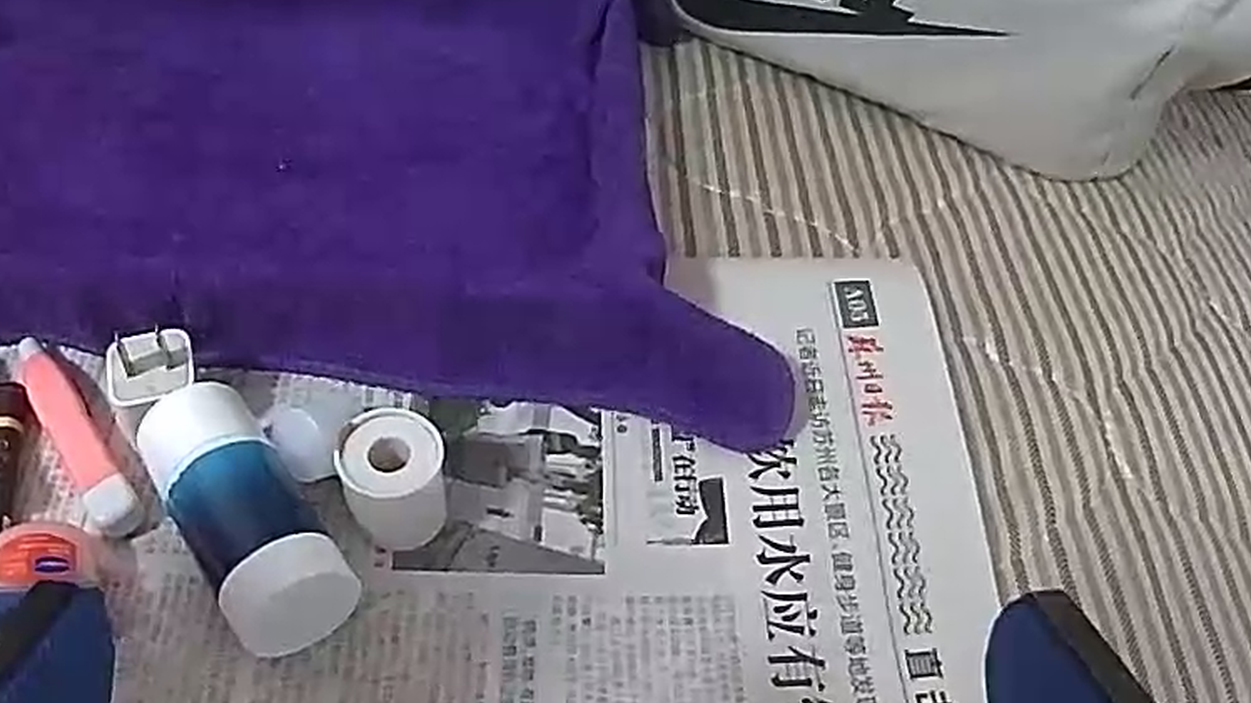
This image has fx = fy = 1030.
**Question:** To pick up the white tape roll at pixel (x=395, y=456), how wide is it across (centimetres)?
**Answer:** About 2.8 centimetres

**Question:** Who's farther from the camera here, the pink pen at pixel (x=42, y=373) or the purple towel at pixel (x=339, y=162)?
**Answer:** The purple towel

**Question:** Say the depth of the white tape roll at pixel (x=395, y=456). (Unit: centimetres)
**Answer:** About 28.2 centimetres

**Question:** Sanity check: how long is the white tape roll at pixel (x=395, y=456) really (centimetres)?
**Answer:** About 4.0 centimetres

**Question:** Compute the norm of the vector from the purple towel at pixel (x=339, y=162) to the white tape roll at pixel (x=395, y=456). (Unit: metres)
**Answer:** About 0.150 metres

